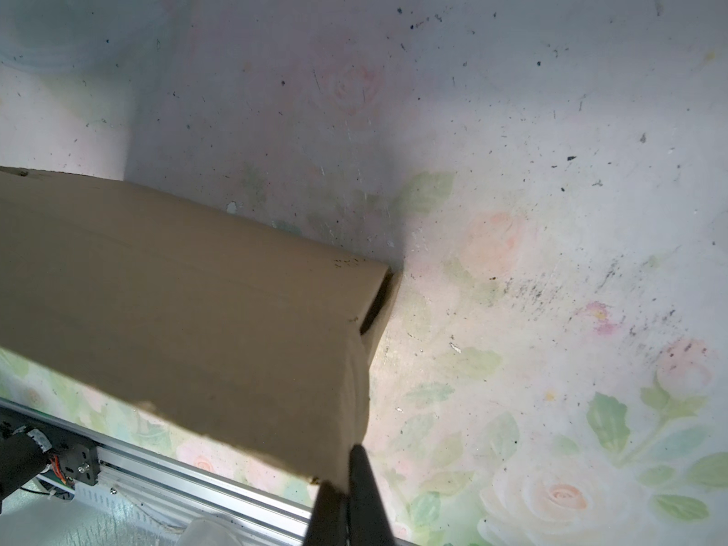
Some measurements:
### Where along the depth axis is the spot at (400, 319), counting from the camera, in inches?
10.6 in

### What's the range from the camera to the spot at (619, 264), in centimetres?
23.2 cm

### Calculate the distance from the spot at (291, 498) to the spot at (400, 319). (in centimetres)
25.2 cm

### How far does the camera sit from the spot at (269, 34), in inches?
9.5 in

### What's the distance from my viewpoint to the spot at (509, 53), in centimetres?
21.7 cm

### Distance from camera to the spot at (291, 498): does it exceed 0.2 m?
yes

